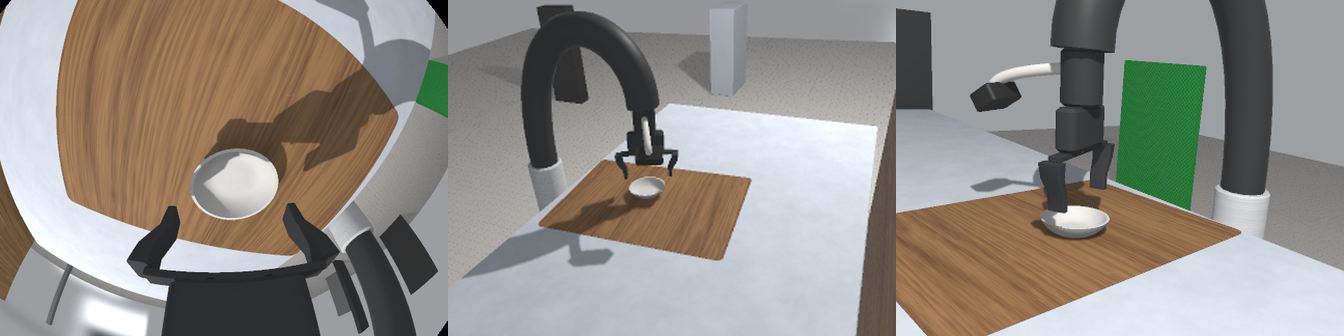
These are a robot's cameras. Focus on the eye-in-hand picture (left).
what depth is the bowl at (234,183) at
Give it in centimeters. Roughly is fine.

Looking through the camera, the bowl at (234,183) is about 18 cm away.

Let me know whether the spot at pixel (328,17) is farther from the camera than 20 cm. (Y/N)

N

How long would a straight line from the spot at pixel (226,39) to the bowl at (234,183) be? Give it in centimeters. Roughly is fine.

The spot at pixel (226,39) and the bowl at (234,183) sit about 14 cm from each other.

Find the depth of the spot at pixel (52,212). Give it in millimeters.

From the lens, the spot at pixel (52,212) is about 201 mm away.

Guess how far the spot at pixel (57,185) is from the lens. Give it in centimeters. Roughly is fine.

In this image, the depth of the spot at pixel (57,185) is roughly 17 cm.

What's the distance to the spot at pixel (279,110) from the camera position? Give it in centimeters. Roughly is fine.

In camera coordinates, the spot at pixel (279,110) has a depth of 14 cm.

